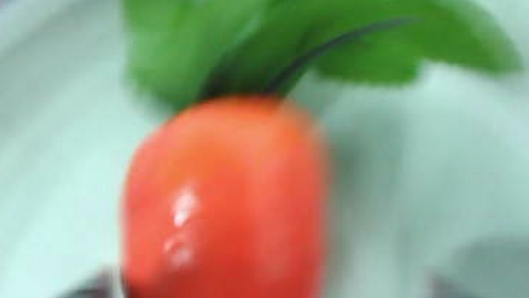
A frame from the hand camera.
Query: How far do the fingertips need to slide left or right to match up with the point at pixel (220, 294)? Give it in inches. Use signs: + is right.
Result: -0.3
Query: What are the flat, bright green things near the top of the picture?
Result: Leaves
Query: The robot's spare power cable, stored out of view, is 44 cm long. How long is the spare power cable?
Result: 44 cm
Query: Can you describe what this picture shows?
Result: A blurry close-up of a shiny red-orange object with green leaves at its top, lying on a pale, smooth surface.
